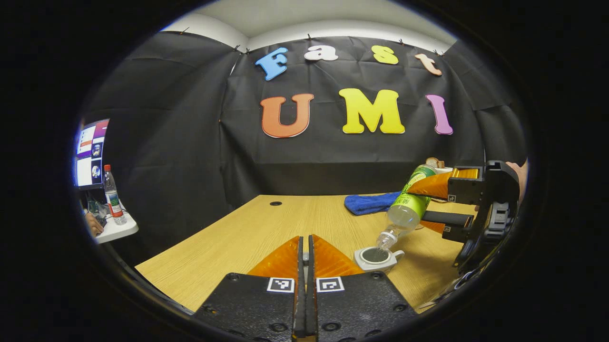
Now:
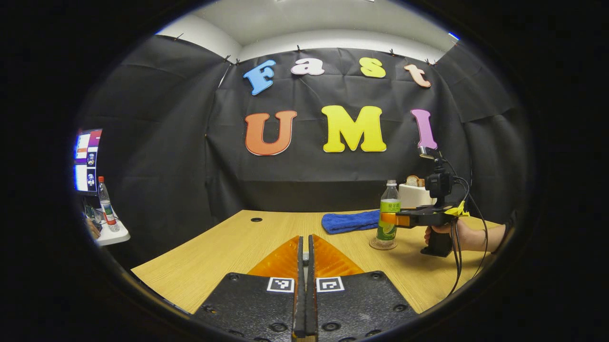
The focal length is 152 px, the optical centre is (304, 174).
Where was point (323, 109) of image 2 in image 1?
[341, 92]
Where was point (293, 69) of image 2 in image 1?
[306, 55]
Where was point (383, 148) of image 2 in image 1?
[402, 130]
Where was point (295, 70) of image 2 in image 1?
[309, 56]
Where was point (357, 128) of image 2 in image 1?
[375, 110]
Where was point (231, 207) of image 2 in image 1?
[248, 192]
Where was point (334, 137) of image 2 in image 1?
[353, 119]
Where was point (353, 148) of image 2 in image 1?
[372, 129]
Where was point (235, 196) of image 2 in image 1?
[252, 181]
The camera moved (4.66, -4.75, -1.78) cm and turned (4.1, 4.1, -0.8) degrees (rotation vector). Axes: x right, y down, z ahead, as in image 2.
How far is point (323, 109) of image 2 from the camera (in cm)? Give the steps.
Same point in image 1: (341, 92)
Lens distortion: too large to triangulate
Depth: about 75.1 cm
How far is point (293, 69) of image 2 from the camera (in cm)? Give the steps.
Same point in image 1: (306, 55)
Lens distortion: too large to triangulate
Depth: about 77.6 cm
